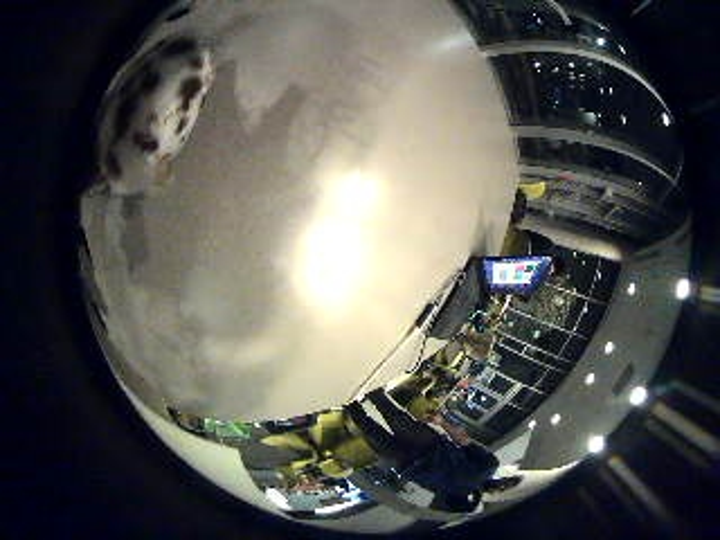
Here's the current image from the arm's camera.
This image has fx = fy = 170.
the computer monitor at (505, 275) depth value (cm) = 47
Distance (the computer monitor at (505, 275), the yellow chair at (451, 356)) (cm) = 304
